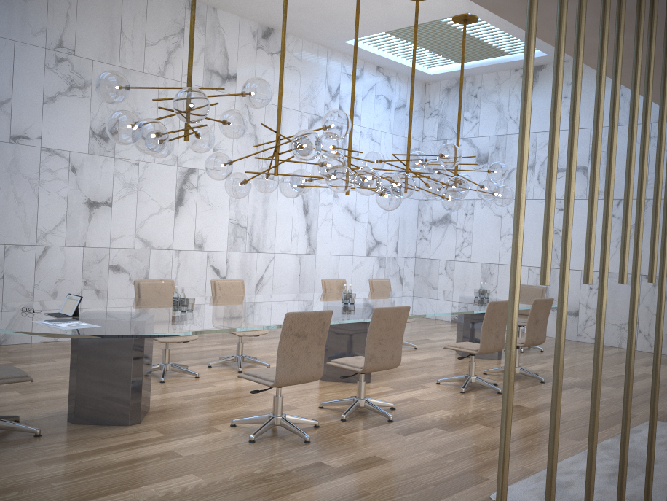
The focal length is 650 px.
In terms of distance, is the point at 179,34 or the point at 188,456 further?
the point at 179,34

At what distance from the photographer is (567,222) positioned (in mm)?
1563

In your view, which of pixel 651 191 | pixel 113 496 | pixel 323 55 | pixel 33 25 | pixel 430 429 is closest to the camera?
pixel 113 496

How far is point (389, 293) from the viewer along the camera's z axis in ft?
29.7

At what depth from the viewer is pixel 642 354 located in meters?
10.3

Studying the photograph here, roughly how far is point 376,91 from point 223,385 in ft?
25.9

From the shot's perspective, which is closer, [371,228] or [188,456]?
[188,456]

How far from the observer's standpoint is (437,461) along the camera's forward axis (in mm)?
4644

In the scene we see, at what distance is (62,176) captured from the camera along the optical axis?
838 cm

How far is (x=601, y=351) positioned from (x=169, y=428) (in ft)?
13.1

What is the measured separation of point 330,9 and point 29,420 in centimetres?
722

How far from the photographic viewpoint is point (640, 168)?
191 cm

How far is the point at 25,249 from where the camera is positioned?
8095mm

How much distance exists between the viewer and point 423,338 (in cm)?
1065

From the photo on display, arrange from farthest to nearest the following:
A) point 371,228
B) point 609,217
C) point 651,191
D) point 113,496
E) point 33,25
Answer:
1. point 371,228
2. point 651,191
3. point 33,25
4. point 113,496
5. point 609,217

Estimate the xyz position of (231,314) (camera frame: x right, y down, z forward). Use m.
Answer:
(-0.90, 0.56, 5.66)

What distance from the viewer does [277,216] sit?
11060 millimetres

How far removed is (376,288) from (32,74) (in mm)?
5472

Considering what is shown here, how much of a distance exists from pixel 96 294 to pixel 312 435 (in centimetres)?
492

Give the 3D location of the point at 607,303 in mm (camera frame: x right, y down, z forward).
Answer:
(4681, 908, 11088)

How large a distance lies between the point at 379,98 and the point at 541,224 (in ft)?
13.0

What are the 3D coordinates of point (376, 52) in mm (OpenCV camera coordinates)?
(798, -3641, 11931)

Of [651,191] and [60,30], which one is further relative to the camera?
[651,191]
